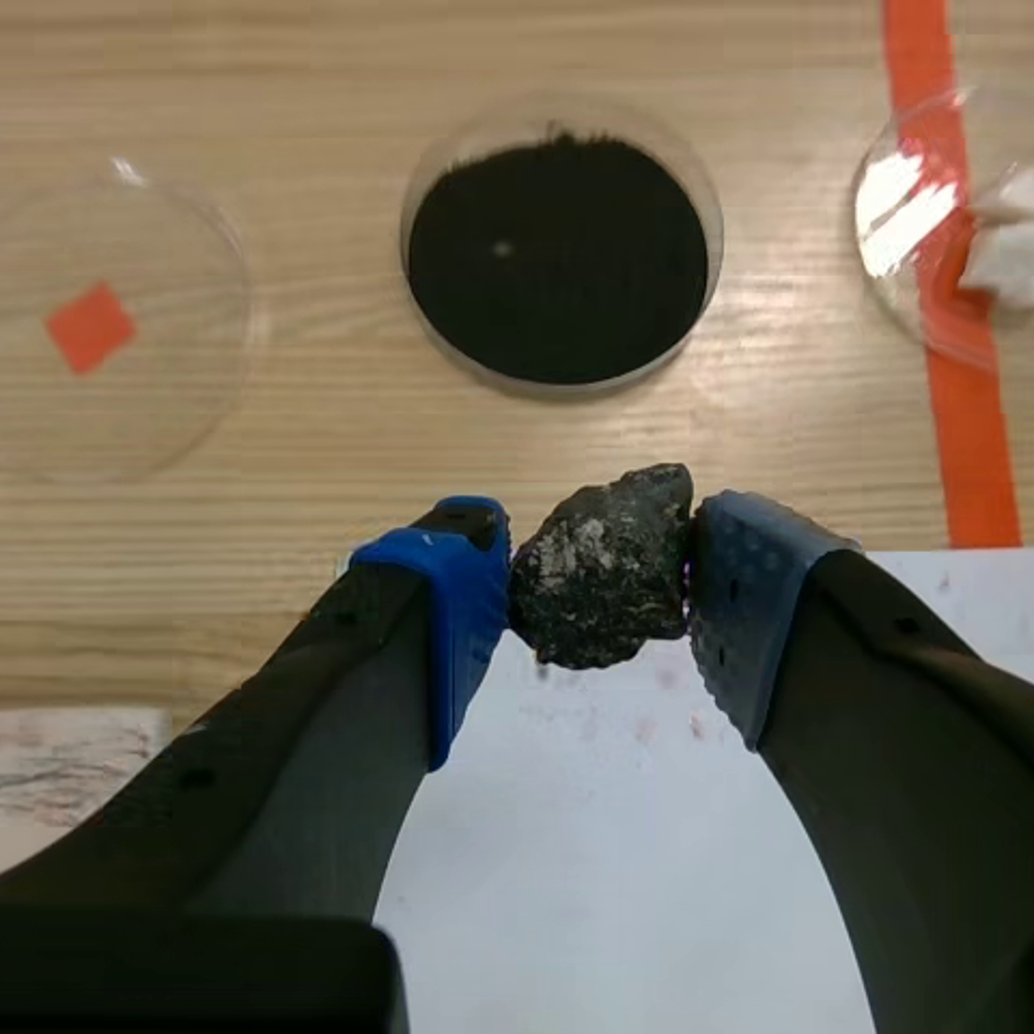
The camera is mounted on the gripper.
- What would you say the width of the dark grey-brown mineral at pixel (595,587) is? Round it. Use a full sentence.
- A gripper closing on the dark grey-brown mineral at pixel (595,587) needs an opening of about 3 centimeters.
